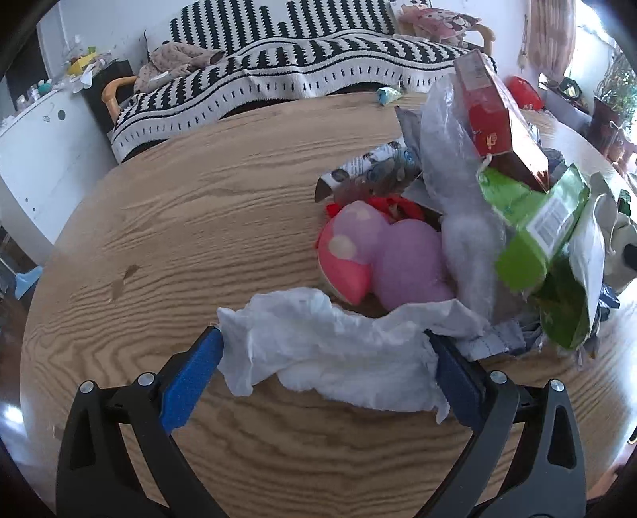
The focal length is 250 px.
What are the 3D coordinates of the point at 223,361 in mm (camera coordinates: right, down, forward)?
(-47, 50, 107)

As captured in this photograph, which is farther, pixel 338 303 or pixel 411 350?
pixel 338 303

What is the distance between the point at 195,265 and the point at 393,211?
0.138 meters

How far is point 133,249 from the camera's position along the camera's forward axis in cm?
17.9

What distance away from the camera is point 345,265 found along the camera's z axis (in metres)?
0.110

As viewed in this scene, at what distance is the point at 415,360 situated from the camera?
8.9cm

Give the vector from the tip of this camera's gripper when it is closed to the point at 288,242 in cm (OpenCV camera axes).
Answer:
(-2.0, -4.5, 2.7)

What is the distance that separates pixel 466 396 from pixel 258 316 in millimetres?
87

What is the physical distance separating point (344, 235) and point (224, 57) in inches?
40.80

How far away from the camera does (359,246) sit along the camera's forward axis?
11.1 cm

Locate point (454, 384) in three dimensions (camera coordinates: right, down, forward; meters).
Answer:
(0.049, 0.045, 0.070)

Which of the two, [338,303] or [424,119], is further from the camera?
[338,303]

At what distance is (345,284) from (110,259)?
0.754 feet

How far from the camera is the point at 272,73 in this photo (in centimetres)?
60.1

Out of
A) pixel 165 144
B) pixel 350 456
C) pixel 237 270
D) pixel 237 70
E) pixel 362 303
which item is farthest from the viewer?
pixel 237 70

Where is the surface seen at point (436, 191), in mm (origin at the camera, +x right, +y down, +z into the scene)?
(56, -32, 104)

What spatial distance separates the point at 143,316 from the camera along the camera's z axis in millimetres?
139

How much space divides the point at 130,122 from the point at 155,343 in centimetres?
92.8

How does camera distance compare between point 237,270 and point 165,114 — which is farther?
point 165,114

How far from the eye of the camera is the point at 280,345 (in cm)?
9.9

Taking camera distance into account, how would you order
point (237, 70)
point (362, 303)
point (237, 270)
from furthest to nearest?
point (237, 70) → point (237, 270) → point (362, 303)

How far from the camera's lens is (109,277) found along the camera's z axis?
16.5cm

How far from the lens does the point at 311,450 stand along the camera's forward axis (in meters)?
0.088

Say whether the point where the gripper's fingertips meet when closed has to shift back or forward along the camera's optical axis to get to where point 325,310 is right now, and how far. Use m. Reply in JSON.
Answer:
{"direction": "back", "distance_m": 0.037}

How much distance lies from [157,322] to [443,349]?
0.547 ft

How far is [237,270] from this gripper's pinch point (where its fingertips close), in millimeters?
62

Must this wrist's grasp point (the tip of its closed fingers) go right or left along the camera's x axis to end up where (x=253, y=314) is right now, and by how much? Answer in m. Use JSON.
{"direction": "left", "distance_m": 0.028}
